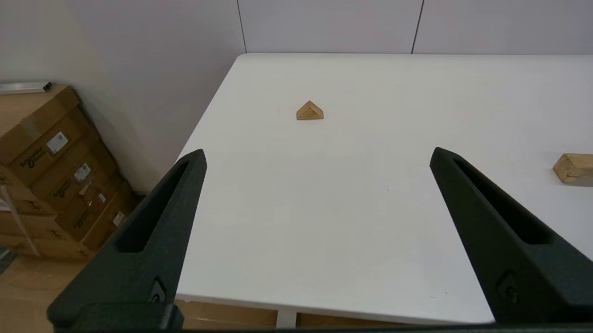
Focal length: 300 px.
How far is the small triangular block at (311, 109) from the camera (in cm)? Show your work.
Real size ≈ 4.4 cm
Endpoints: (296, 111), (321, 109)
Size in the image = √((321 − 296)² + (111 − 109)²) = 25 px
Distance = focal length × real size / size in the image = 300 × 4.4 / 25 = 52.8 cm
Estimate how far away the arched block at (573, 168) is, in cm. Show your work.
Real size ≈ 3.7 cm
Endpoints: (573, 153), (573, 181)
Size in the image = 181 − 153 = 28 px
Distance = focal length × real size / size in the image = 300 × 3.7 / 28 = 39.6 cm
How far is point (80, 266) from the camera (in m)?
1.142
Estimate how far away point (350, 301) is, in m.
0.305
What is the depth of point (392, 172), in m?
0.431
